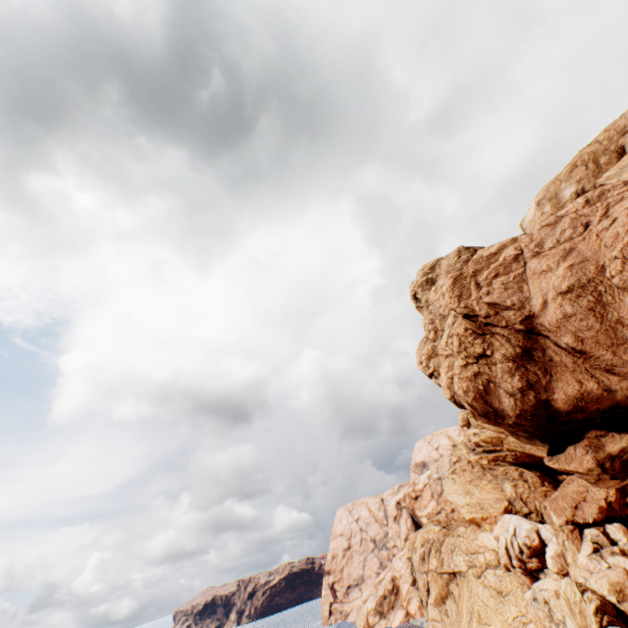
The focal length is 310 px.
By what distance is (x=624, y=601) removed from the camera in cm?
3384

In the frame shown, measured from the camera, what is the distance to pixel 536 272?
18641 mm

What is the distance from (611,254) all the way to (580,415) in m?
8.94

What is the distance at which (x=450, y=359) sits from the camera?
24281mm

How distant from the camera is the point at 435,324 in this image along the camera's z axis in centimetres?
2775

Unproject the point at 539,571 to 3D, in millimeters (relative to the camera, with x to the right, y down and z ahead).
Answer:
(35187, 40247, 49062)

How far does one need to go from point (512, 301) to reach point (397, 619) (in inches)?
3414

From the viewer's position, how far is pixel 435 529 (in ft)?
233

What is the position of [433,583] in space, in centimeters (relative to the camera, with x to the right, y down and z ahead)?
(2341, 5289, 6166)

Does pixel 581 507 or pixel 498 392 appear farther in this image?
pixel 581 507

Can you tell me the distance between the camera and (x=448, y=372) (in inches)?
944

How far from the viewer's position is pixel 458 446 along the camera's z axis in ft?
224

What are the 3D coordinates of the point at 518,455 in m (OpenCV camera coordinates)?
(35.39, 24.53, 54.31)

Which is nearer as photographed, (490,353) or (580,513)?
(490,353)

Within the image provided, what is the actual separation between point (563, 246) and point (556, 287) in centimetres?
285

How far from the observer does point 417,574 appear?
66938 mm

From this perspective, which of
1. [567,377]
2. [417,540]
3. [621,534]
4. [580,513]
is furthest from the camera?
[417,540]

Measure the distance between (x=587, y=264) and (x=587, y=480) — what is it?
1595cm

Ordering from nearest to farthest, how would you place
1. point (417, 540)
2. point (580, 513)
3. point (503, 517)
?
point (580, 513) → point (503, 517) → point (417, 540)

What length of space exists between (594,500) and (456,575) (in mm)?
32382

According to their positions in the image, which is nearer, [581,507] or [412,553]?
[581,507]

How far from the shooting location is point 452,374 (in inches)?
934

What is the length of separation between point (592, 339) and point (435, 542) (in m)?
71.5
